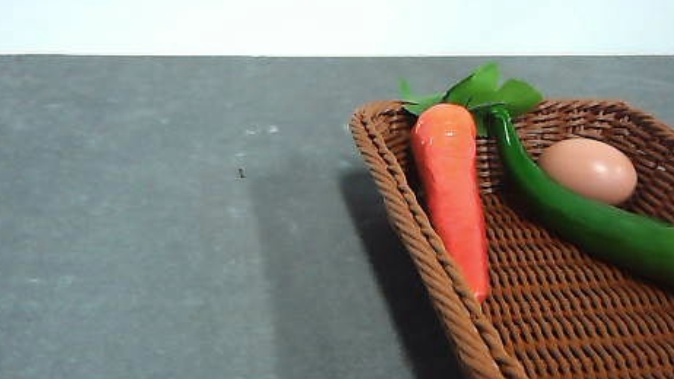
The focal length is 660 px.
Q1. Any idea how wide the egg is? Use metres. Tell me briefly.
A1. 0.056 m wide.

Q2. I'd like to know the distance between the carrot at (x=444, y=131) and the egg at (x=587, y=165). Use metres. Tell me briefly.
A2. Best guess: 0.092 m.

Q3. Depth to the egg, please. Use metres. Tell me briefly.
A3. Its depth is about 0.403 m.

